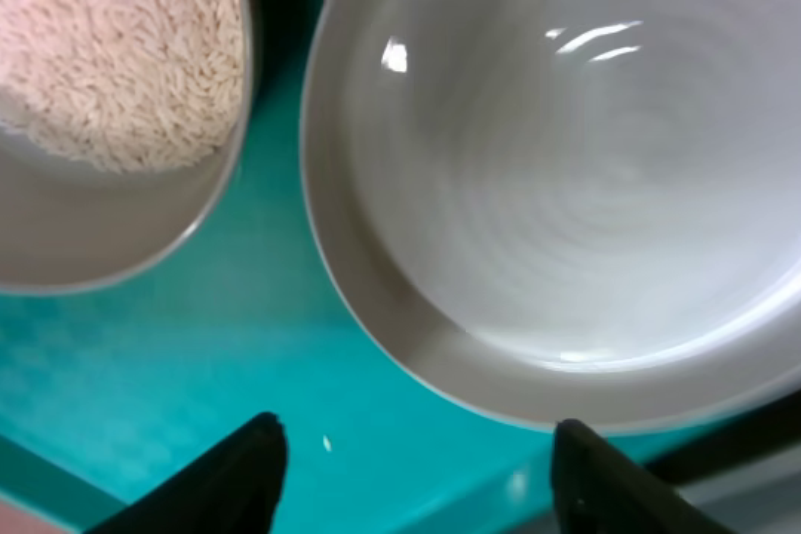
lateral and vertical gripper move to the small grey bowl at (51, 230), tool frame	Left by 9.7 cm, up by 2.5 cm
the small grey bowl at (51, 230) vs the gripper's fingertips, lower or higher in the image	Higher
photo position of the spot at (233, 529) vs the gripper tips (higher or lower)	Lower
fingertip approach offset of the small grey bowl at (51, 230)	4.8 cm
